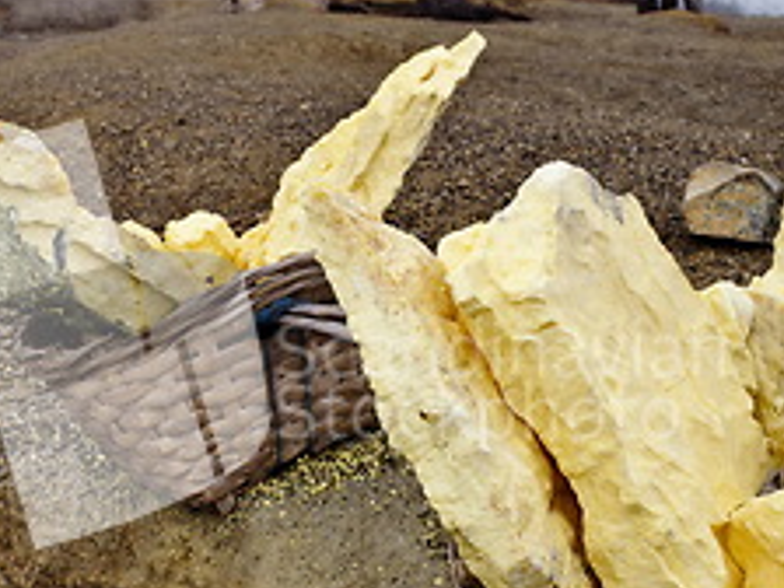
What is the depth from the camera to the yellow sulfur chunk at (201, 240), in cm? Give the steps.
Opposite edges: (164, 227), (241, 246)
Actual size across the view ~ 17.7 cm
Apparent size = sqrt((241 - 164)**2 + (246 - 227)**2) = 79 px
Focal length ~ 1130 px
Depth = focal length * actual size / apparent size = 1130 * 17.7 / 79 = 253.2 cm
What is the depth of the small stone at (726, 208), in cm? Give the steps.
Opposite edges: (681, 202), (782, 202)
Actual size across the view ~ 28.3 cm
Apparent size = 782 - 681 = 101 px
Depth = focal length * actual size / apparent size = 1130 * 28.3 / 101 = 316.6 cm
